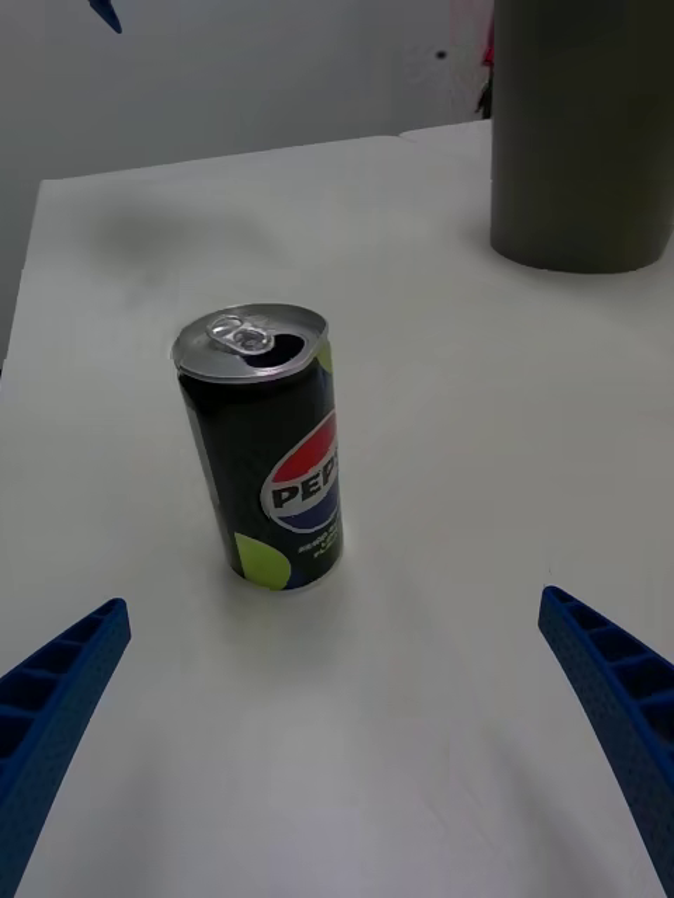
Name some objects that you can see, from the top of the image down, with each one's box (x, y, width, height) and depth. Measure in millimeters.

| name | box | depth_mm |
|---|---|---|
| dark gray cylindrical container | [491, 0, 183, 274] | 392 |
| black pepsi can | [173, 304, 170, 285] | 162 |

